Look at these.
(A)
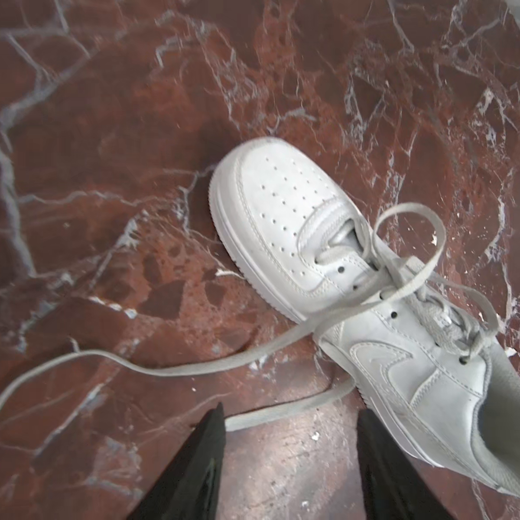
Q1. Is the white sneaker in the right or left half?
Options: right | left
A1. right

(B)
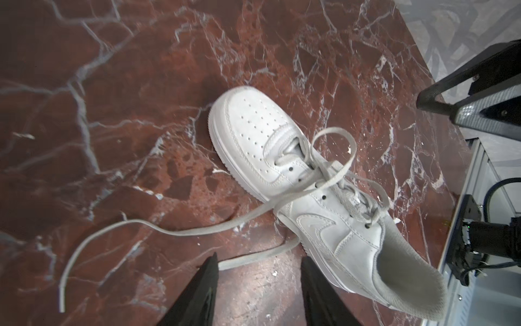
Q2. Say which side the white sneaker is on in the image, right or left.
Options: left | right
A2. right

